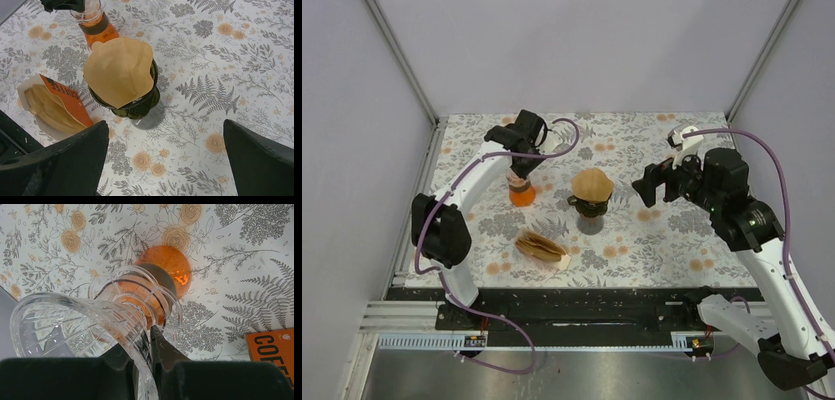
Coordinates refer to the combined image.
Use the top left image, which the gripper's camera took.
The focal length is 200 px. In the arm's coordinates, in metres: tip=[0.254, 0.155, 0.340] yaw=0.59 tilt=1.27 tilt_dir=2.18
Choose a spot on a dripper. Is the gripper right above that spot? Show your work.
Dripper: at (141, 102)
Going straight down, the gripper lands at: (179, 165)
Offset right in the image: about -0.044 m
Offset up in the image: about 0.066 m
Image right, in the arm's axes = (cos(yaw), sin(yaw)) = (cos(0.59), sin(0.59)) = (0.831, 0.556)
Image up, in the arm's axes = (-sin(yaw), cos(yaw)) = (-0.556, 0.831)
Move = offset right * image right + offset up * image up = -0.044 * (0.831, 0.556) + 0.066 * (-0.556, 0.831) = (-0.073, 0.030) m
Target = tip + move = (0.254, 0.155) + (-0.073, 0.030) = (0.181, 0.185) m
Distance to move = sqrt((-0.073)^2 + 0.030^2) = 0.079 m
Lined up (within 0.02 m)? 0.079 >= 0.02, so no
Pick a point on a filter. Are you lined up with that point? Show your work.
Filter: at (119, 69)
Going straight down, the gripper lands at: (179, 165)
Offset right in the image: about -0.087 m
Offset up in the image: about 0.134 m
Image right, in the arm's axes = (cos(yaw), sin(yaw)) = (cos(0.59), sin(0.59)) = (0.831, 0.556)
Image up, in the arm's axes = (-sin(yaw), cos(yaw)) = (-0.556, 0.831)
Move = offset right * image right + offset up * image up = -0.087 * (0.831, 0.556) + 0.134 * (-0.556, 0.831) = (-0.147, 0.063) m
Target = tip + move = (0.254, 0.155) + (-0.147, 0.063) = (0.107, 0.218) m
Distance to move = sqrt((-0.147)^2 + 0.063^2) = 0.160 m
Lined up (within 0.02 m)? 0.160 >= 0.02, so no
